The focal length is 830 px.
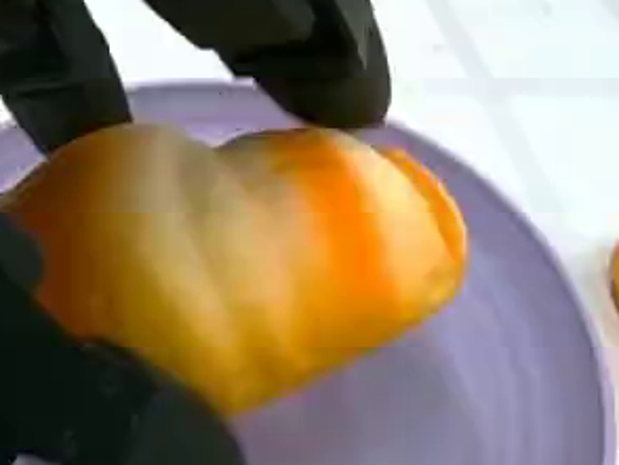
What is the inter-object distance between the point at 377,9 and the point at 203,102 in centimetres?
13.0

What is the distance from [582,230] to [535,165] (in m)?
0.033

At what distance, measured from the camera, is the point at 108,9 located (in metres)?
0.345

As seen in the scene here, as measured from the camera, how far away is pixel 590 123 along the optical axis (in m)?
0.327

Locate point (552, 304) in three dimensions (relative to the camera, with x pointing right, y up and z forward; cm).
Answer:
(6.5, -1.9, 23.4)

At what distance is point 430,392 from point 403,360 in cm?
1.1

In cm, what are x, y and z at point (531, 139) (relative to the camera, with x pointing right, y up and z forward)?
(8.2, 3.5, 31.6)

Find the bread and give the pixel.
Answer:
(241,259)

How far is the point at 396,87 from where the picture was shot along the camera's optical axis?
1.079 feet

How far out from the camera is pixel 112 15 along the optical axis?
0.341 meters

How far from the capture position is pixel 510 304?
240 mm

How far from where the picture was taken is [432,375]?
0.761 feet

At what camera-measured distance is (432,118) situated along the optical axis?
12.53 inches

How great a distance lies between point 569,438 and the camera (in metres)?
0.211

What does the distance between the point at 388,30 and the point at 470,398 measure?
7.23 inches
